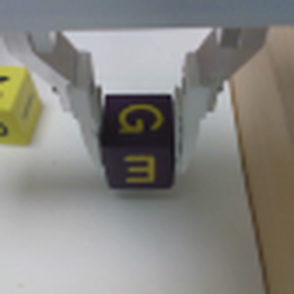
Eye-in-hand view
The yellow block at pixel column 15, row 103 sits 8 in from the camera.
The depth of the purple block at pixel column 141, row 148 is 7 in.
